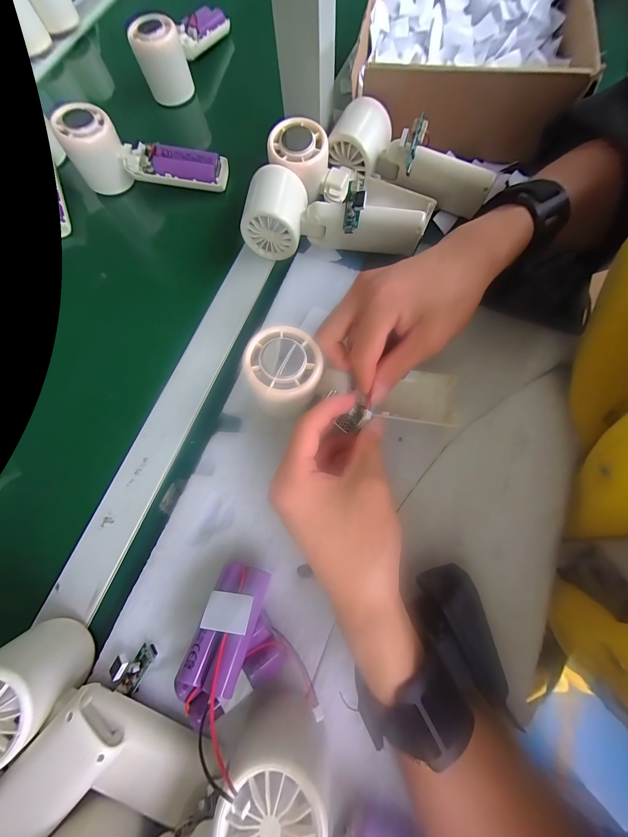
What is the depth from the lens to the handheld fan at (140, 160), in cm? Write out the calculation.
Edge pixels: (49, 119), (225, 190)
Actual size across the line of sight: about 21.2 cm
Size in the image = sqrt((225 - 49)^2 + (190 - 119)^2) = 190 px
Focal length: about 280 px
Depth = focal length * actual size / size in the image = 280 * 21.2 / 190 = 31.2 cm
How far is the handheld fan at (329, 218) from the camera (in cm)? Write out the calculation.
Edge pixels: (242, 211), (429, 221)
Actual size across the line of sight: about 17.5 cm
Size in the image = sqrt((429 - 242)^2 + (221 - 211)^2) = 187 px
Depth = focal length * actual size / size in the image = 280 * 17.5 / 187 = 26.2 cm
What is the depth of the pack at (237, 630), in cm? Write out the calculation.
Edge pixels: (259, 569), (192, 726)
Actual size across the line of sight: about 10.9 cm
Size in the image = sqrt((259 - 192)^2 + (726 - 569)^2) = 171 px
Depth = focal length * actual size / size in the image = 280 * 10.9 / 171 = 17.8 cm
